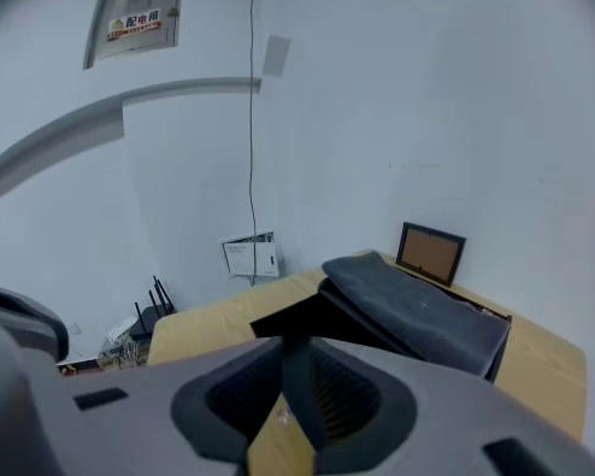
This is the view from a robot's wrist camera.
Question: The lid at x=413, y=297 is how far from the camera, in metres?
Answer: Looks like 0.207 metres.

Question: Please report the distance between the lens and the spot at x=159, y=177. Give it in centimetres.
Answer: About 69.8 centimetres.

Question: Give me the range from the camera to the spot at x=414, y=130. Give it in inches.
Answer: About 13.4 inches from the camera.

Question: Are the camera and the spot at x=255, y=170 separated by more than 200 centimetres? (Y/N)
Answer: N.

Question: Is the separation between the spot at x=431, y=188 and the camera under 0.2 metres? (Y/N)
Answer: N.

